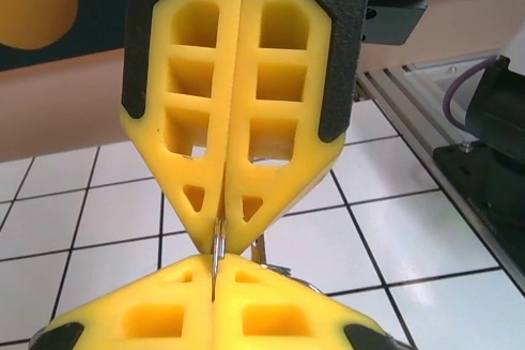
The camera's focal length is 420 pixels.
remaining TCP advance to the white tile at (477, 328) (m) = 0.149
sideways move to the white tile at (477, 328) (m; count right as positive) = 0.203
